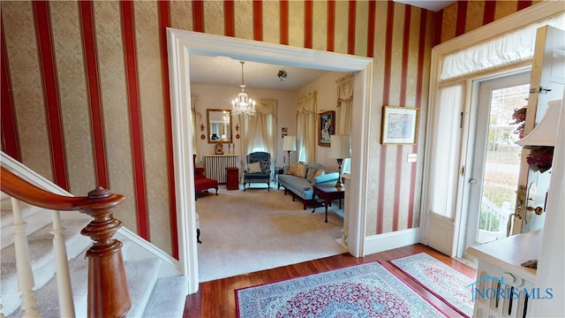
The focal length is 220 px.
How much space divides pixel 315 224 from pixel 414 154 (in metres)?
1.79

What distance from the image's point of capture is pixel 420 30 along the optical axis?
2.55 meters

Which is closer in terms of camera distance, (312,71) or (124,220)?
(124,220)

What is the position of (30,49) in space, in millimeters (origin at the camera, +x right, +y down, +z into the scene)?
(-1789, -780, 1545)

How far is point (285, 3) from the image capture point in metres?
2.00

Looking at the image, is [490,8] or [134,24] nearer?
[134,24]

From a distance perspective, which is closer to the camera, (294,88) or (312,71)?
(312,71)

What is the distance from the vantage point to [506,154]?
7.19ft

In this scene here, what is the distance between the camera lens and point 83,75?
1649 mm

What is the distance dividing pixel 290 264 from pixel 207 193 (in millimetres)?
3597

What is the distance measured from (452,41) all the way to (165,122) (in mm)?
3083

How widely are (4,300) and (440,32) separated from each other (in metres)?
4.06

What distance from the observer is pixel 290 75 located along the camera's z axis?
512 cm

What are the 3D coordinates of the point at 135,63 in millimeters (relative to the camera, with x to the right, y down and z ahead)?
(-1168, -761, 1729)

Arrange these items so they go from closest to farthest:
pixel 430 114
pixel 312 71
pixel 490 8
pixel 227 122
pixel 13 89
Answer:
1. pixel 13 89
2. pixel 490 8
3. pixel 430 114
4. pixel 312 71
5. pixel 227 122

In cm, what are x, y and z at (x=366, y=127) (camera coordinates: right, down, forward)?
(94, -35, 244)

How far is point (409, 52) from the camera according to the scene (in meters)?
2.54

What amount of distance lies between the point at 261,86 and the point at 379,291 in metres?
5.53

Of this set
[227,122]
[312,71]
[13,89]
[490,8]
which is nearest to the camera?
[13,89]

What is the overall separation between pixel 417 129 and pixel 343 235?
5.36ft

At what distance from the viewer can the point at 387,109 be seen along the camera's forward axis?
2.49 meters

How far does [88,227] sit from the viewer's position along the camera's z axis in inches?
28.3

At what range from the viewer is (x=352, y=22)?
226 centimetres
